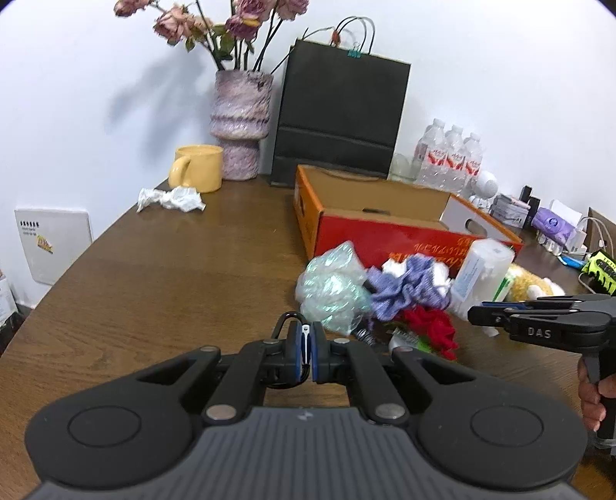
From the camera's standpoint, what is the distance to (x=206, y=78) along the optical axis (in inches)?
22.64

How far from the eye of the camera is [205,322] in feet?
0.777

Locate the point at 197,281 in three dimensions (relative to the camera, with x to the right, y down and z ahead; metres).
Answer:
(-0.113, 0.025, 0.283)

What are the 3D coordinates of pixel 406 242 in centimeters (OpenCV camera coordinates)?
(11.6, -1.8, 32.1)

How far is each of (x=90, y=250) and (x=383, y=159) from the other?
1.900 feet

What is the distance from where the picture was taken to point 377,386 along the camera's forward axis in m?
0.070

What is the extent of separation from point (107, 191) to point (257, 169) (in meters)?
0.476

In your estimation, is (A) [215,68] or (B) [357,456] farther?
(A) [215,68]

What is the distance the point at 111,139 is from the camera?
2.011ft

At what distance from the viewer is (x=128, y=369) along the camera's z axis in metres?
0.176

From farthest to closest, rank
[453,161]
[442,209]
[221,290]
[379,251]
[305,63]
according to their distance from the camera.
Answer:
[453,161] > [442,209] > [305,63] > [379,251] > [221,290]

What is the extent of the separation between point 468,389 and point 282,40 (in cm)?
74.0

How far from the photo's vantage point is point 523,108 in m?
0.627

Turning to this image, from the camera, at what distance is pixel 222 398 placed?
0.208 feet

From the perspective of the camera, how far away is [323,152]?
58.7 cm

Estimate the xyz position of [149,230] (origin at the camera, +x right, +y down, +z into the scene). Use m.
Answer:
(-0.221, -0.039, 0.360)

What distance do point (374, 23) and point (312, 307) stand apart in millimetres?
709

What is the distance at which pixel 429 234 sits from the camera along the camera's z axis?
0.319 metres

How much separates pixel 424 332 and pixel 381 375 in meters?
0.148

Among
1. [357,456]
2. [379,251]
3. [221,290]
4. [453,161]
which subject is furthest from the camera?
[453,161]

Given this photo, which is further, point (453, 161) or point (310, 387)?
point (453, 161)

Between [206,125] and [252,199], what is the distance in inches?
11.59
